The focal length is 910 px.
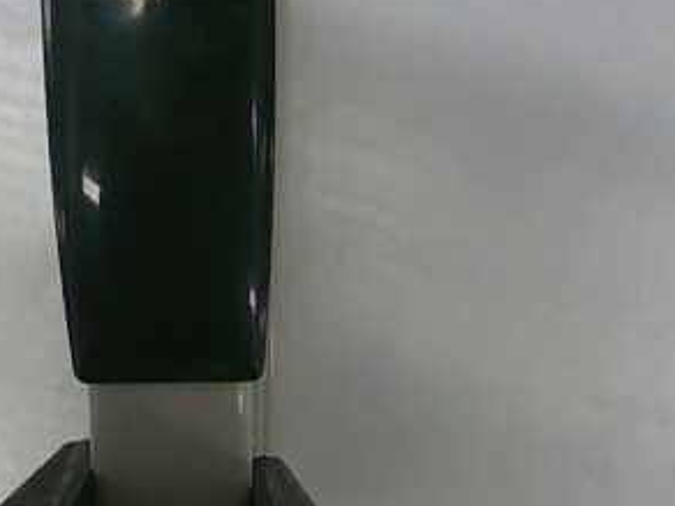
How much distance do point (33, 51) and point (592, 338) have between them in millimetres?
115

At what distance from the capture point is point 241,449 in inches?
4.91

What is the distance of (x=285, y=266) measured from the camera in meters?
0.170

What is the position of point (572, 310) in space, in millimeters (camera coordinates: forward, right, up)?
(177, 43, -11)

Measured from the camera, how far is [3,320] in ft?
0.542

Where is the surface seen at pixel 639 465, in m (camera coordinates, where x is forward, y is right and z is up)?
(0.183, 0.058, -0.042)

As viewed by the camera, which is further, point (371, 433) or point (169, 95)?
point (371, 433)

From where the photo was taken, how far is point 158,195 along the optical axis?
4.46 inches

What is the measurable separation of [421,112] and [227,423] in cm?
7.3

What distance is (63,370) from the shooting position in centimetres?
16.7

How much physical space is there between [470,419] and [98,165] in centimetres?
9.6

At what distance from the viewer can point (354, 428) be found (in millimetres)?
175

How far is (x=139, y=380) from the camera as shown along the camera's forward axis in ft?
0.387

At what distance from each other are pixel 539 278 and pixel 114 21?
3.84 inches

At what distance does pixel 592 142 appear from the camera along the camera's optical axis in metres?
0.174

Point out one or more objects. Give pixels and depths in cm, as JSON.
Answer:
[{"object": "stapler", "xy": [160, 151], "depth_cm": 11.3}]

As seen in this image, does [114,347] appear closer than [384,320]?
Yes
